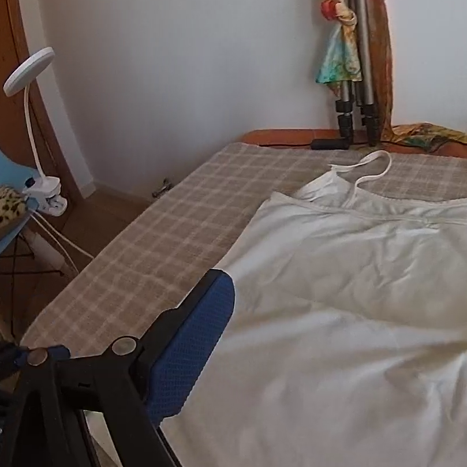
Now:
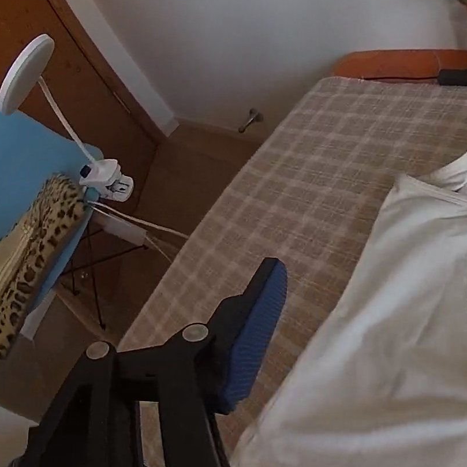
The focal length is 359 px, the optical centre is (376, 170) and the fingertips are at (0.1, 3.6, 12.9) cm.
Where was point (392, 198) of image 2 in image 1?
[265, 205]
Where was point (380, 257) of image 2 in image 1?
[252, 236]
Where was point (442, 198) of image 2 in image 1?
[298, 204]
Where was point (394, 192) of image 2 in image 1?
[266, 202]
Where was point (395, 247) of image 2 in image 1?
[261, 230]
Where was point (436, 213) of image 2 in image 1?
[293, 212]
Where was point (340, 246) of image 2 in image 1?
[227, 236]
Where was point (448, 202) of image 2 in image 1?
[302, 207]
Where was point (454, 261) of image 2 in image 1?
[303, 238]
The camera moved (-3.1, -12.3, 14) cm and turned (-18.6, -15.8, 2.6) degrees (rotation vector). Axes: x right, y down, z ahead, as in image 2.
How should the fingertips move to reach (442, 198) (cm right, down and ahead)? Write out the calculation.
Same point in image 1: (298, 204)
Lens distortion: small
Corrected for the turn = (298, 204) rotated by (18.6, 15.8, -2.6) degrees = (397, 87)
Shift in y = 87 − 198 = -111 px
Pixels from centre = 87 − 170 = -83 px
Depth = (focal length × move down − pixels from centre × move ahead) ÷ shift = (359 × (-12.3) − (-83) × 14) ÷ (-111) = (-4415.7 − (-1162)) ÷ (-111) = -3253.7 ÷ (-111) = 29.3 cm
Right of the camera = (x − centre x) × depth ÷ focal length = (442 − 376) × 29.3 ÷ 359 = 5.4 cm
Down from the camera = (y − centre y) × depth ÷ focal length = (198 − 170) × 29.3 ÷ 359 = 2.3 cm
Offset = (right, down, depth) − fingertips = (5.4, 2.3, 29.3) − (0.1, 3.6, 12.9) = (5.3, -1.3, 16.4) cm
Between the fingers? no
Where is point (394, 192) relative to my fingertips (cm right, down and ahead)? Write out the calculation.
Same point in image 1: (266, 202)
Lens distortion: small
Corrected for the turn = (266, 202) rotated by (18.6, 15.8, -2.6) degrees = (367, 87)
Shift in y = 87 − 192 = -105 px
Pixels from centre = 87 − 170 = -83 px
Depth = (focal length × move down − pixels from centre × move ahead) ÷ shift = (359 × (-12.3) − (-83) × 14) ÷ (-105) = (-4415.7 − (-1162)) ÷ (-105) = -3253.7 ÷ (-105) = 31.0 cm
Right of the camera = (x − centre x) × depth ÷ focal length = (394 − 376) × 31.0 ÷ 359 = 1.6 cm
Down from the camera = (y − centre y) × depth ÷ focal length = (192 − 170) × 31.0 ÷ 359 = 1.9 cm
Offset = (right, down, depth) − fingertips = (1.6, 1.9, 31.0) − (0.1, 3.6, 12.9) = (1.5, -1.7, 18.1) cm
Between the fingers? no
